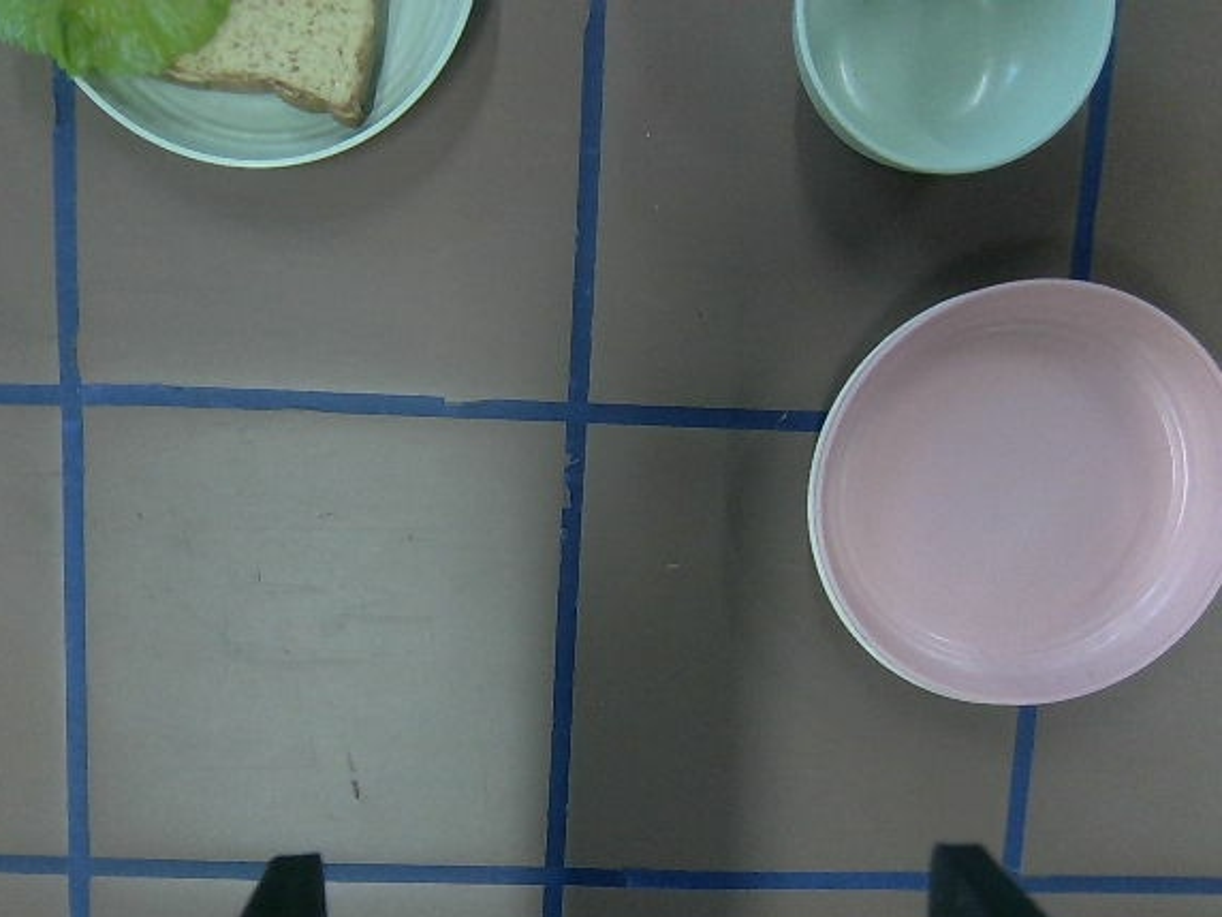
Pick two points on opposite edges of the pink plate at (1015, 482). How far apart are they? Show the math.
Actual size ~ 20.2 cm
Edges: (1015, 283), (1015, 704)
Size in the image = 704 - 283 = 421 px
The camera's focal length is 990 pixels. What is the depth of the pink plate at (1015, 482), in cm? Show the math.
Distance from the camera = focal length * actual size / size in the image = 990 * 20.2 / 421 = 47.5 cm
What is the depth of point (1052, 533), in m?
0.494
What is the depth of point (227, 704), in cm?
49.7
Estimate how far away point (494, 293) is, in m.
0.475
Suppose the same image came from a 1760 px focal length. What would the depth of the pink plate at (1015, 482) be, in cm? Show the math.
Distance from the camera = focal length * actual size / size in the image = 1760 * 20.2 / 421 = 84.4 cm
